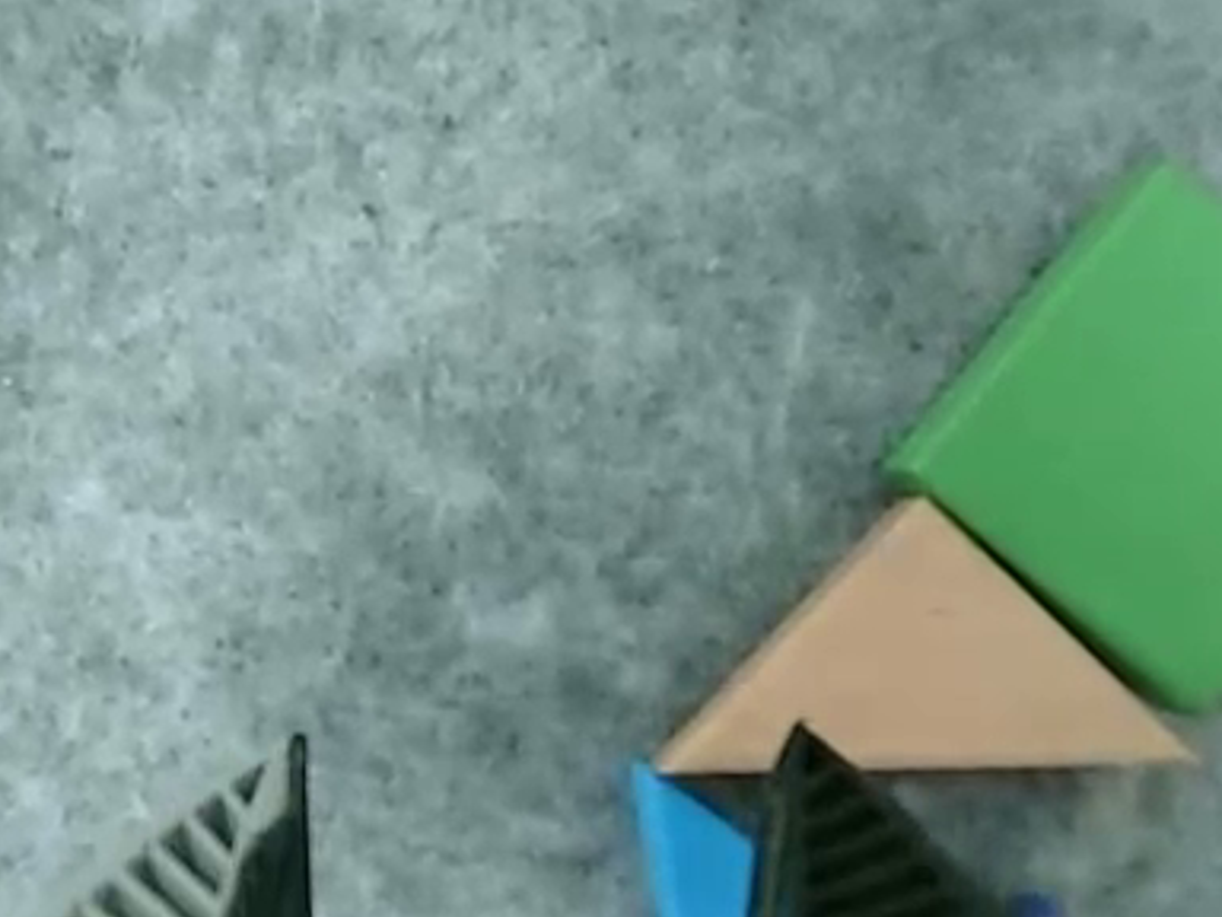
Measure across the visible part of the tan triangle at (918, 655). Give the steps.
True size ≈ 2.4 cm
Edges: (915, 501), (921, 768)
Size in pixels = sqrt((921 - 915)^2 + (768 - 501)^2) = 267 px
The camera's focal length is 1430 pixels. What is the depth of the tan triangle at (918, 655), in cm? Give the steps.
Distance from the camera = focal length * true size / size in pixels = 1430 * 2.4 / 267 = 12.9 cm
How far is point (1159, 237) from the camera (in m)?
0.12
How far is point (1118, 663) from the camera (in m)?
0.13
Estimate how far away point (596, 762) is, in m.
0.14
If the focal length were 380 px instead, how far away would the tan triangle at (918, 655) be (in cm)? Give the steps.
Distance from the camera = focal length * true size / size in pixels = 380 * 2.4 / 267 = 3.4 cm
